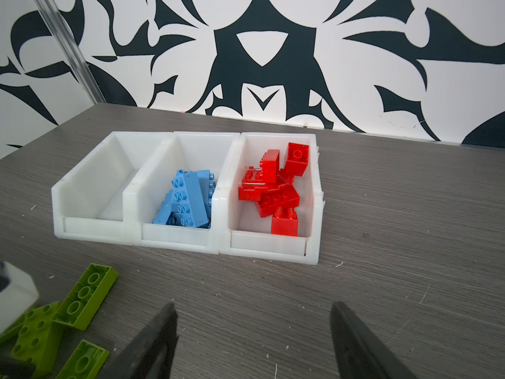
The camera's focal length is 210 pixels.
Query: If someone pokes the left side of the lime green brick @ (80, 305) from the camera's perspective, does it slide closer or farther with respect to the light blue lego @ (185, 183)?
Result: closer
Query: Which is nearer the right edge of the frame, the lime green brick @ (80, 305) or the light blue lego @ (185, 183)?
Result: the light blue lego
